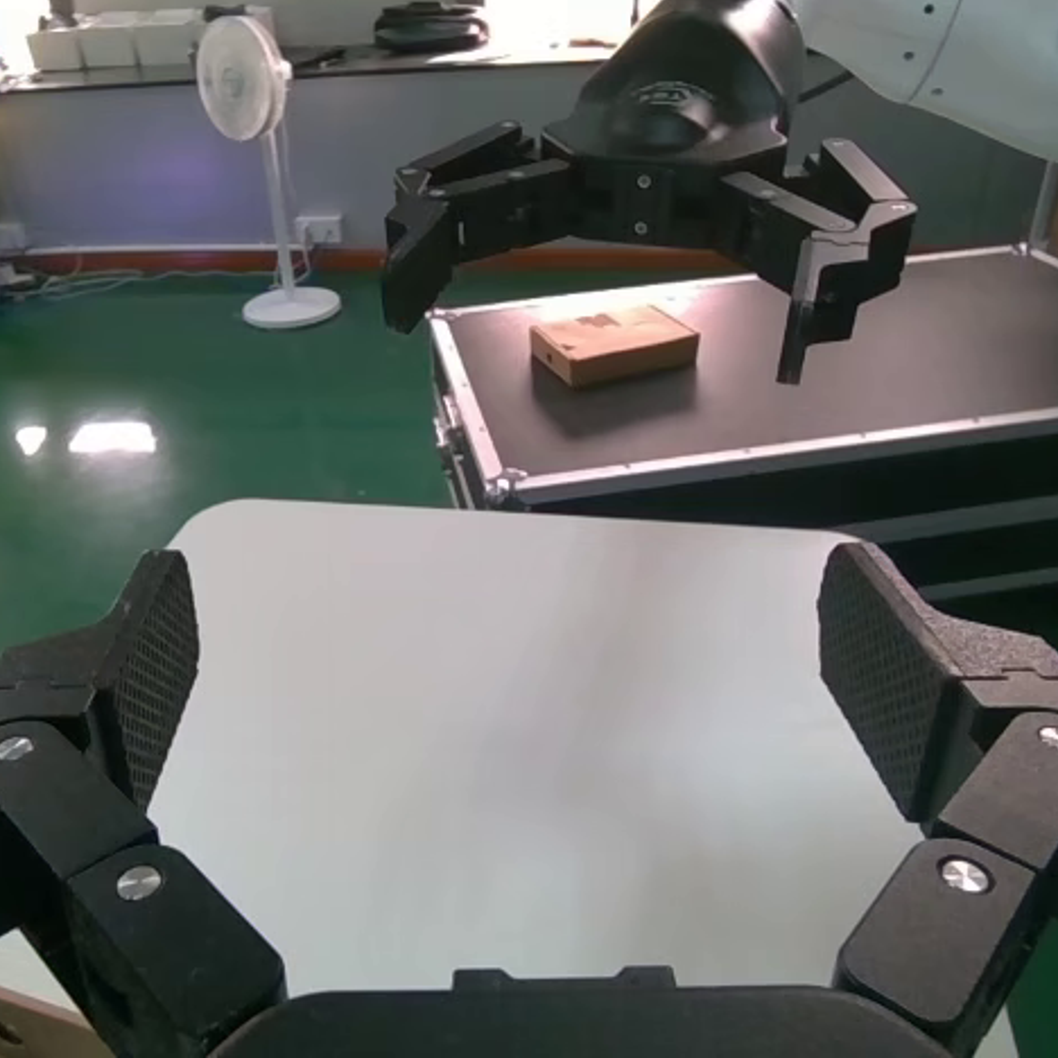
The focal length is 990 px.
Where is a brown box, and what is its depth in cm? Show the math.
Position in the image: (604, 347)
Opposite edges: (538, 360), (694, 331)
Apparent size = √((694 − 538)² + (360 − 331)²) = 159 px
Actual size ≈ 26.3 cm
Distance = focal length × actual size / apparent size = 990 × 26.3 / 159 = 163.8 cm
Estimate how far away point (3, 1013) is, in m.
0.453
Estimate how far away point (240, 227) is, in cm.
349.0
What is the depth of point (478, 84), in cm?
317.2
